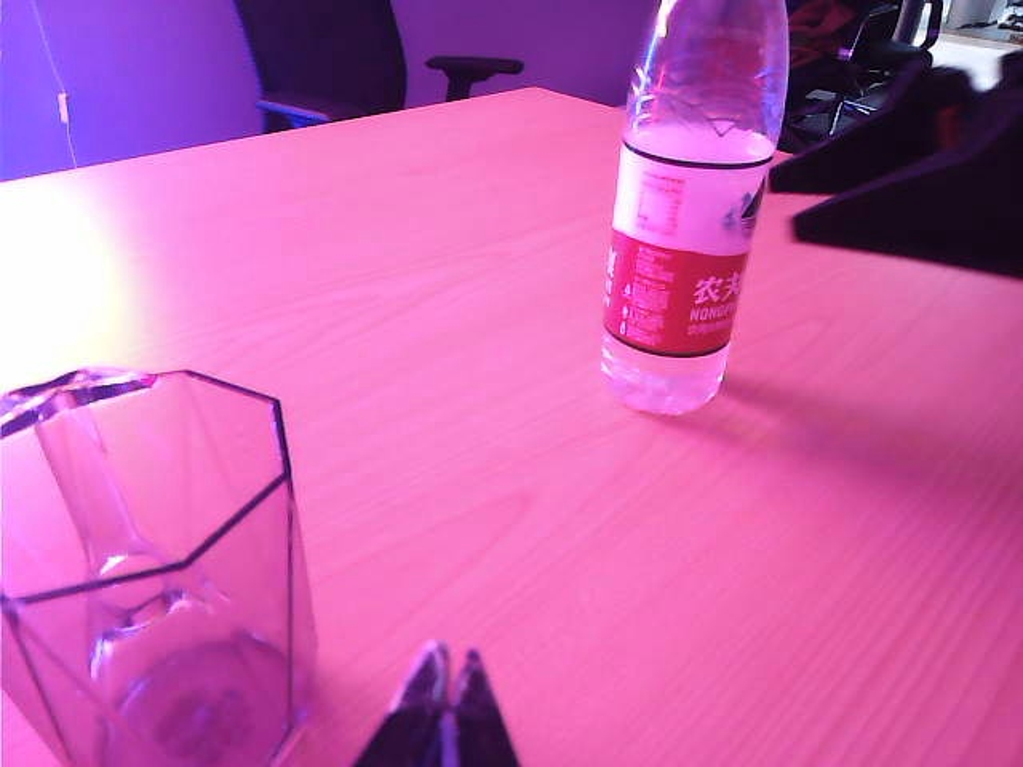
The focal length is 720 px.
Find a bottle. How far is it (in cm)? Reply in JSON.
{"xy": [705, 107], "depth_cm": 27.5}
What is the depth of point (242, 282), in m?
0.483
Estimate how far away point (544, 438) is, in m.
0.352
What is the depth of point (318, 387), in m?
0.382
